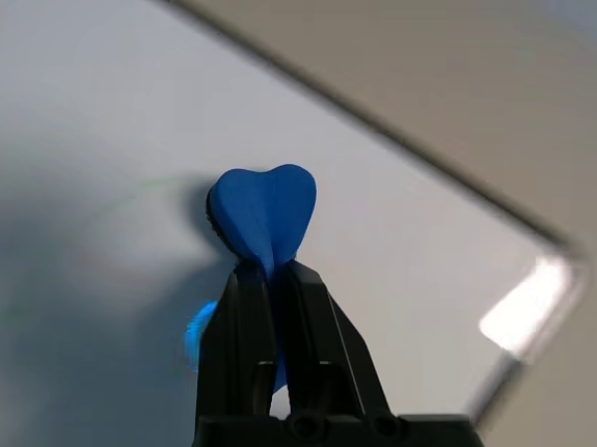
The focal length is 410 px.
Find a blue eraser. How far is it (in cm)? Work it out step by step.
Location: (262, 212)
Edge pixels: (222, 175), (303, 237)
Apparent size = √((303 - 222)² + (237 - 175)²) = 102 px
Physical size ≈ 3.7 cm
Distance = focal length · physical size / apparent size = 410 · 3.7 / 102 = 14.9 cm
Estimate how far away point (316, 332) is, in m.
0.09
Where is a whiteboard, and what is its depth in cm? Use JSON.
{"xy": [65, 280], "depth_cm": 17.0}
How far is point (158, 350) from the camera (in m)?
0.17
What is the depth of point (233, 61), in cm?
19.3
